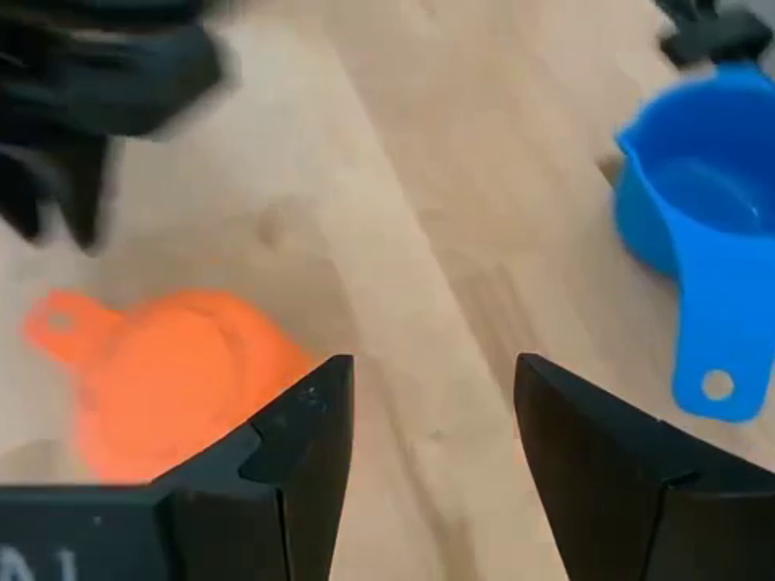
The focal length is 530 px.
fingertip-to-cup at (175, 402) lateral offset ... left: 9.9 centimetres
tool tip to the cup at (175, 402) along axis ... 9.1 centimetres
